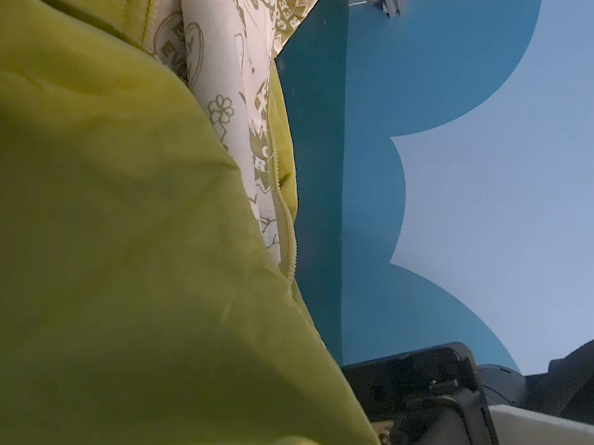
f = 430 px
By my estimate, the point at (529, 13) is 70.4 centimetres from the camera.
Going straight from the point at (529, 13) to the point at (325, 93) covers 36.2 centimetres.
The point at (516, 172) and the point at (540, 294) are 18.3 centimetres apart.
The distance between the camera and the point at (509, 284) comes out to 68.9 centimetres.
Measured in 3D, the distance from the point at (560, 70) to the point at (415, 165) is 25.6 centimetres.
